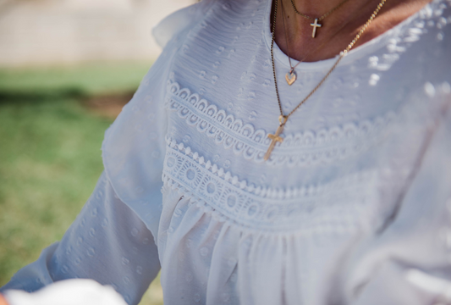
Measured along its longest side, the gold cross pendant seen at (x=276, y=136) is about 4.9 cm.
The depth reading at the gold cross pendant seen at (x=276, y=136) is 54.7 cm.
